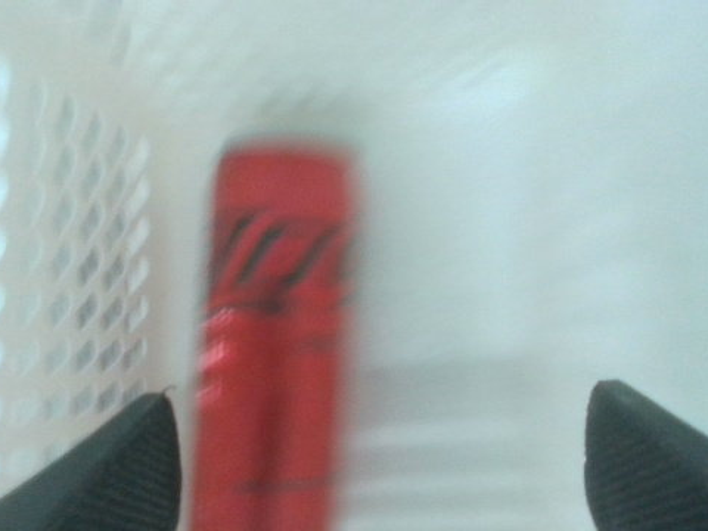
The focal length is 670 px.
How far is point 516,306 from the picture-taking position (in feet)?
0.849

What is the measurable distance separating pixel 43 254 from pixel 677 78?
24.0 centimetres

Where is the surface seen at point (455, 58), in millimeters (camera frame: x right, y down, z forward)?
(40, -83, 267)

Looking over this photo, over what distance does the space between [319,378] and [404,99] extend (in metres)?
0.119

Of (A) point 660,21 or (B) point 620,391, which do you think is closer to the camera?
(B) point 620,391

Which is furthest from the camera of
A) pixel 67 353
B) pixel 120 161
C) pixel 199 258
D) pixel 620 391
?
pixel 199 258

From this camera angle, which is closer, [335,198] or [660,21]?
[335,198]

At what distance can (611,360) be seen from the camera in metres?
0.256

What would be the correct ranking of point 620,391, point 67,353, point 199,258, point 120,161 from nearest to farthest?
point 620,391, point 67,353, point 120,161, point 199,258

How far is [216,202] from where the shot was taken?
0.718ft

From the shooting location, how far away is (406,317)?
0.259 metres

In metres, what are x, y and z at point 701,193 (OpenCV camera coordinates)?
(0.135, -0.028, 0.259)

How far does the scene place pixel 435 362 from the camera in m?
0.257

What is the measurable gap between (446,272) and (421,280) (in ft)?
0.034

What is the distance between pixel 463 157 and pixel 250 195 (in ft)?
0.310

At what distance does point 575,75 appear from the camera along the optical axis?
0.267 meters

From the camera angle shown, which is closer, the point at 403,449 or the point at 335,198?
the point at 335,198

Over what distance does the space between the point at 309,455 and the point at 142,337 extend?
0.088 metres

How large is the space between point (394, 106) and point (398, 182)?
1.20 inches

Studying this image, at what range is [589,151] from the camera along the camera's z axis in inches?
10.40

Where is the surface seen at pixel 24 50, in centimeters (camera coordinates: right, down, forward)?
(-9.4, -6.1, 19.3)

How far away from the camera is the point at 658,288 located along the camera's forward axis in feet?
0.845

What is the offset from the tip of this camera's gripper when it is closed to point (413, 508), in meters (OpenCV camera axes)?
(0.017, 0.060, 0.132)

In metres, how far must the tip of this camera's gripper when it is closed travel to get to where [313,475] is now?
0.100

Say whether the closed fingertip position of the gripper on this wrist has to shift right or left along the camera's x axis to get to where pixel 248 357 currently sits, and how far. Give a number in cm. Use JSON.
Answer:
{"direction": "left", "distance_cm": 3.8}

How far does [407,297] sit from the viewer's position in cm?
25.9

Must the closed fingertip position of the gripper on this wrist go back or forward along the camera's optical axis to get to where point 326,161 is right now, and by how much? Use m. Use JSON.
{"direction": "forward", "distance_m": 0.098}
